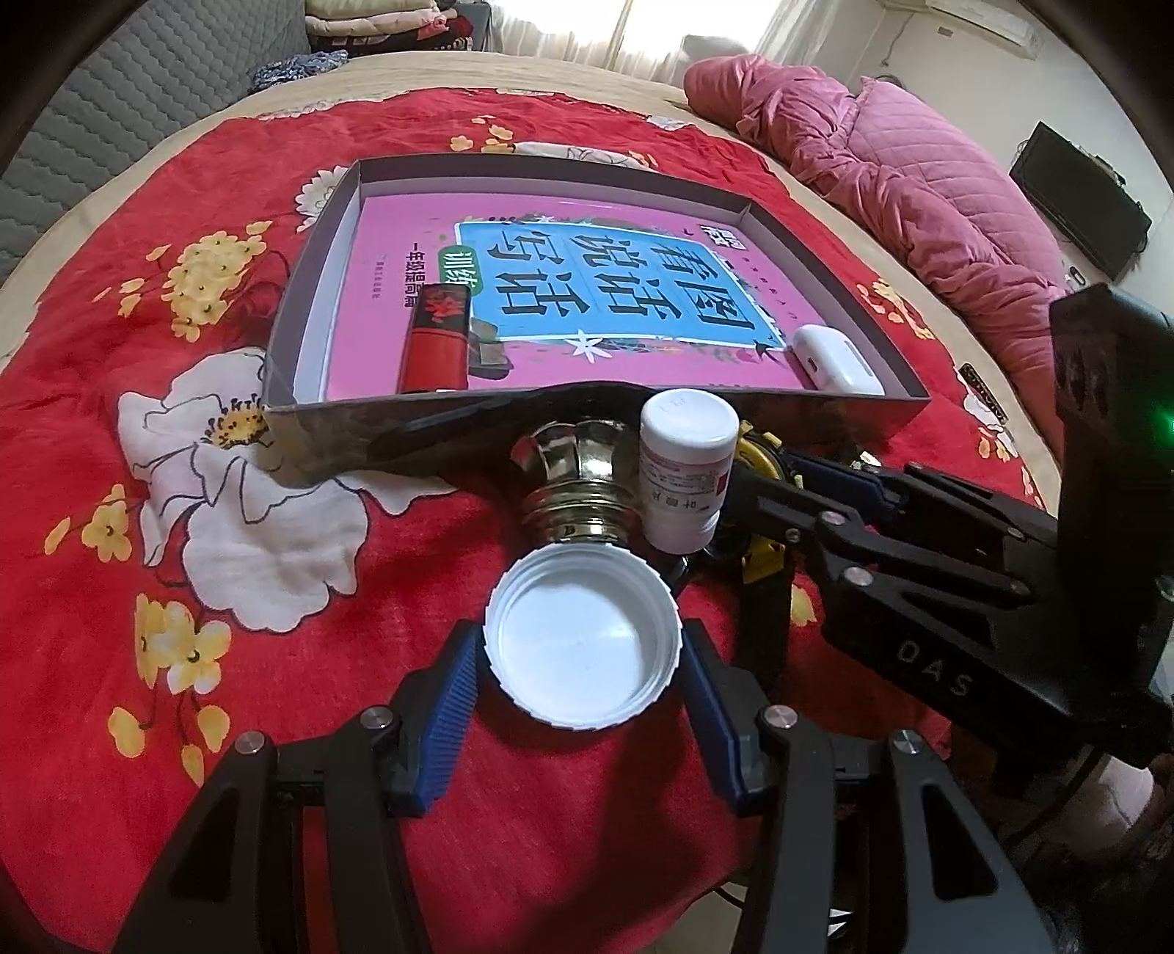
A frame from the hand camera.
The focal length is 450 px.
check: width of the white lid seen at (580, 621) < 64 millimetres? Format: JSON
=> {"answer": true}
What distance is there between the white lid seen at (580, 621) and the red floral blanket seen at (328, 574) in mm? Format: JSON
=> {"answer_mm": 72}
